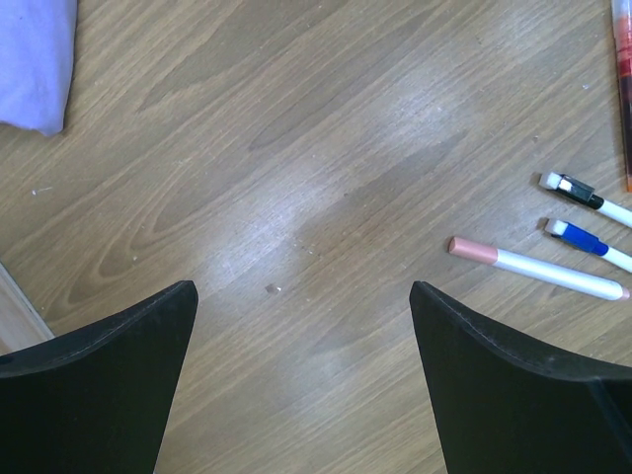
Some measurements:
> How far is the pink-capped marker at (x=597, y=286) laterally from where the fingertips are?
8 inches to the right
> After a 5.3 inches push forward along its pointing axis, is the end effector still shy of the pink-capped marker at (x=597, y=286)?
no
